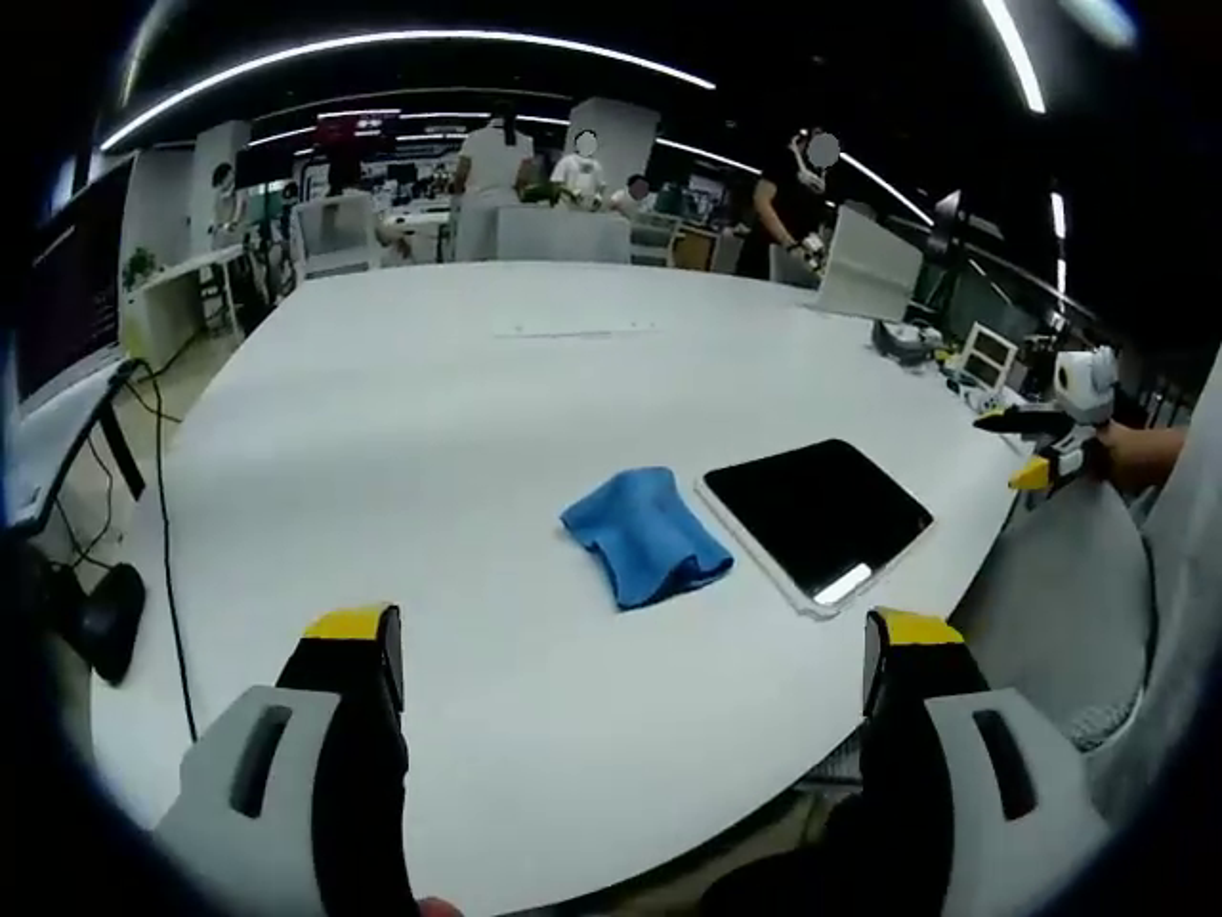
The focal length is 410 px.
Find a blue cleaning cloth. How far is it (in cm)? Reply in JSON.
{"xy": [655, 549], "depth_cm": 26.4}
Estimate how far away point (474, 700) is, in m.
0.18
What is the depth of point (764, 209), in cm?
166.7
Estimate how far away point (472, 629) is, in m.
0.21
